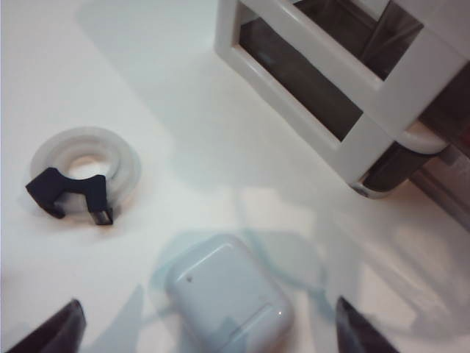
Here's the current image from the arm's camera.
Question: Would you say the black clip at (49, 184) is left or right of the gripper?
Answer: Left

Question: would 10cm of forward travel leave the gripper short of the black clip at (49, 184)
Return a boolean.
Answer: False

